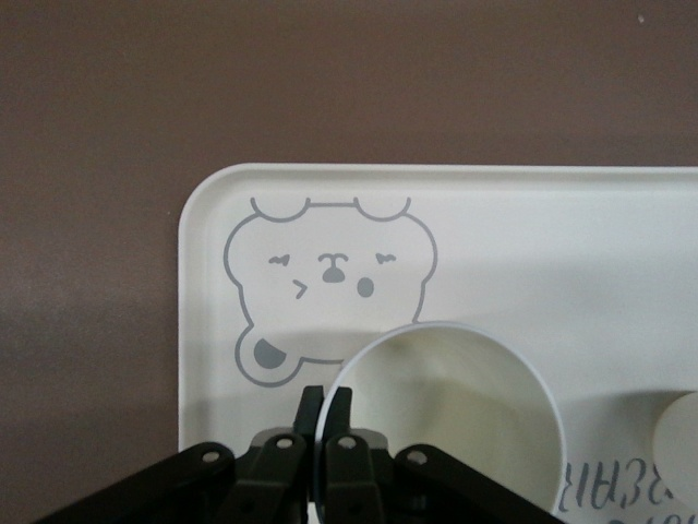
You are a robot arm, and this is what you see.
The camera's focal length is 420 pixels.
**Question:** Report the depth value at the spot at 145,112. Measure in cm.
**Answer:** 20.6

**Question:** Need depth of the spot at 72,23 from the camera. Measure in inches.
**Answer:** 8.1

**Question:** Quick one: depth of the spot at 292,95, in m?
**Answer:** 0.213

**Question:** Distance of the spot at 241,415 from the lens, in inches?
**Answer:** 7.8

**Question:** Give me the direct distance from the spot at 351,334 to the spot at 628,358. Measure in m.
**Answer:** 0.145

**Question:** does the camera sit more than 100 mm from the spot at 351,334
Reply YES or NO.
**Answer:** YES.

